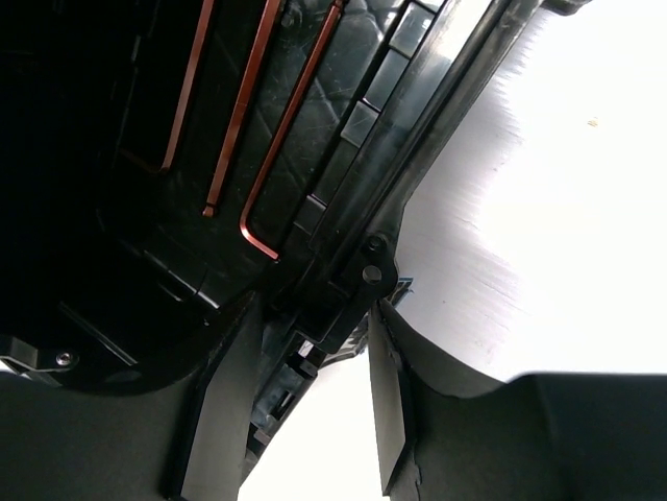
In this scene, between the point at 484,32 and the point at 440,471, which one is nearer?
the point at 440,471

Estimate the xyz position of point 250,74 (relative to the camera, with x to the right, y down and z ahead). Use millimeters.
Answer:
(-45, -98, 218)

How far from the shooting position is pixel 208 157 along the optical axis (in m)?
0.246

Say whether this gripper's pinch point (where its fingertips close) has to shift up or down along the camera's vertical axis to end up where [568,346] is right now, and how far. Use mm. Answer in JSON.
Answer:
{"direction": "down", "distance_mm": 30}

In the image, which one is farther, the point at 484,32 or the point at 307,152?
the point at 307,152

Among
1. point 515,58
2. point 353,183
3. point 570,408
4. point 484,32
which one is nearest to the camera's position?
point 570,408

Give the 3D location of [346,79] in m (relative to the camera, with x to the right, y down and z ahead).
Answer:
(0.006, -0.086, 0.199)

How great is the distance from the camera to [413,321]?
0.792 ft

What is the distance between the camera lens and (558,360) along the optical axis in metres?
0.218

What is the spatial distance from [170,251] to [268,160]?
105mm

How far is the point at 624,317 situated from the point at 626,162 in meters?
0.076

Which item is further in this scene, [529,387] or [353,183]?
[353,183]

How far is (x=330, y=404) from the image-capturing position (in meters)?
0.286

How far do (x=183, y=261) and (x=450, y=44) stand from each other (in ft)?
0.753

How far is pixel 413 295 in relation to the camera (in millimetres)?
236

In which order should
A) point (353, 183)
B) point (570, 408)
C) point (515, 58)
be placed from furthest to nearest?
1. point (515, 58)
2. point (353, 183)
3. point (570, 408)

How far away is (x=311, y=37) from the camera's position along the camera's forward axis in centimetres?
20.0

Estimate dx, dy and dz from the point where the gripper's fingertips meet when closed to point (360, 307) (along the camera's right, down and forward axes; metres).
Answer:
(0.015, -0.001, -0.021)

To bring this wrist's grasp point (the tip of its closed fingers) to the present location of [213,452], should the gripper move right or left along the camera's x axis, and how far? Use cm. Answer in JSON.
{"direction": "left", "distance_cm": 1.7}

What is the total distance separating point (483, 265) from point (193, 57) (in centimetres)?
19.7

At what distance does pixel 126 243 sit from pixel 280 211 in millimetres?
130

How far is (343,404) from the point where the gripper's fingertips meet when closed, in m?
0.158

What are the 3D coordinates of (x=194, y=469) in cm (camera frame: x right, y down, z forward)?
(-2.4, 3.6, 7.0)

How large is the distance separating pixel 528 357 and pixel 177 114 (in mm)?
246

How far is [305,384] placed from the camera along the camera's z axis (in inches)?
5.91

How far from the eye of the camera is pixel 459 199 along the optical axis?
0.208m

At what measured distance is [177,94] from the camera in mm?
240
